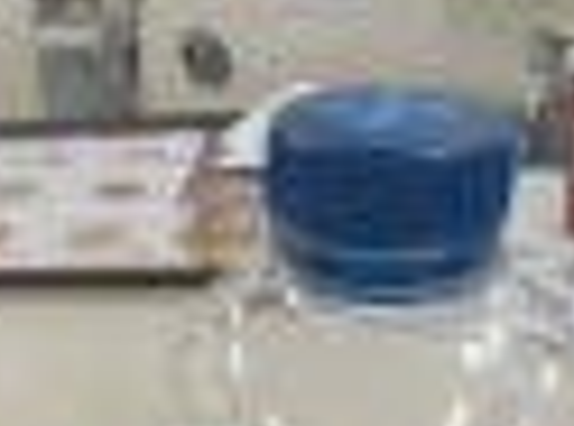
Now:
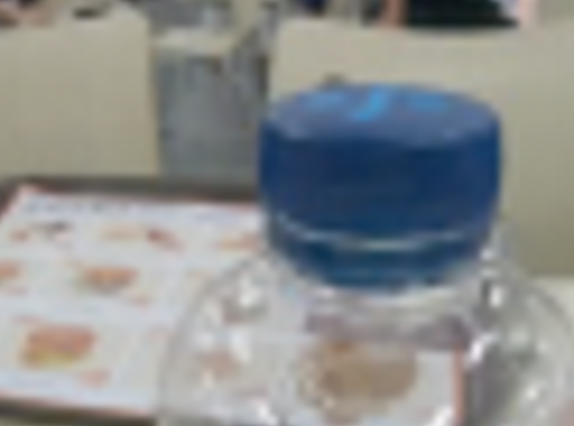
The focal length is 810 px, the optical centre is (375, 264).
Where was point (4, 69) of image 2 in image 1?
out of view
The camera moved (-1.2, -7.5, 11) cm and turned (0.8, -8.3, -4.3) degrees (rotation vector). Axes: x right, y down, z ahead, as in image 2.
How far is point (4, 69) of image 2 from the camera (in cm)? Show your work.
Same point in image 1: out of view, so can't triangulate
Depth ≈ 76.2 cm
